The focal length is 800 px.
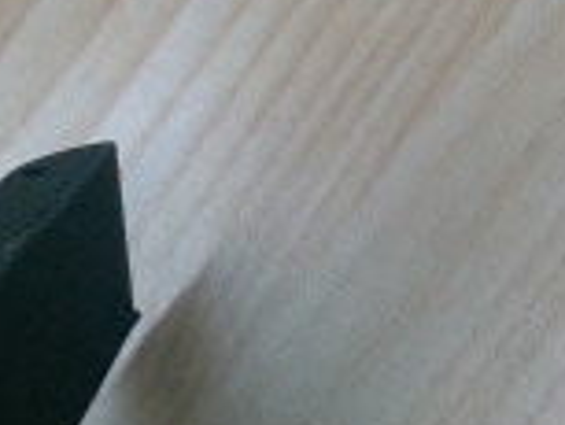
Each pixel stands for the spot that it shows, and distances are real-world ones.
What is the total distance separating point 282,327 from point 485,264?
1.13 inches

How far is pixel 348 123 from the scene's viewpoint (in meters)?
0.12

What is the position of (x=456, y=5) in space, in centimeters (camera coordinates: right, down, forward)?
(2.8, -3.3, 12.6)

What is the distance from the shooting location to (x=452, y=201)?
0.11 m

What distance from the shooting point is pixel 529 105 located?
0.12 meters

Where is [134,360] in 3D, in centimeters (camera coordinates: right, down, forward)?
(-1.9, 1.9, 10.9)

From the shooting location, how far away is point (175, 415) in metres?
0.10

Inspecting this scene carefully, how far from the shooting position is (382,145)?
117mm

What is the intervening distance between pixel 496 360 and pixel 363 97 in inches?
1.72

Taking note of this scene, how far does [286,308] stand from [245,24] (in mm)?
48

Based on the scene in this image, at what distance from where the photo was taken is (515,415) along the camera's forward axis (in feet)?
0.32

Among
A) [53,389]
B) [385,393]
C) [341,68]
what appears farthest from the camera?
[341,68]

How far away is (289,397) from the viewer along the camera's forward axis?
4.09 inches

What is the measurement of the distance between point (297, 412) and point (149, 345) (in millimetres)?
22

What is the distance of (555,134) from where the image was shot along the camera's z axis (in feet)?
0.37

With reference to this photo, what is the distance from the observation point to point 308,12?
129 mm

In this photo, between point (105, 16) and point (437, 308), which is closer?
point (437, 308)

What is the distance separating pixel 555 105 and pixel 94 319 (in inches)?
2.84

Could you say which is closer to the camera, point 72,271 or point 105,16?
point 72,271

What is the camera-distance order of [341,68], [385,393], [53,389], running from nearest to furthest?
[53,389], [385,393], [341,68]

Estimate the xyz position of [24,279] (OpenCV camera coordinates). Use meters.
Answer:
(-0.023, 0.006, 0.075)
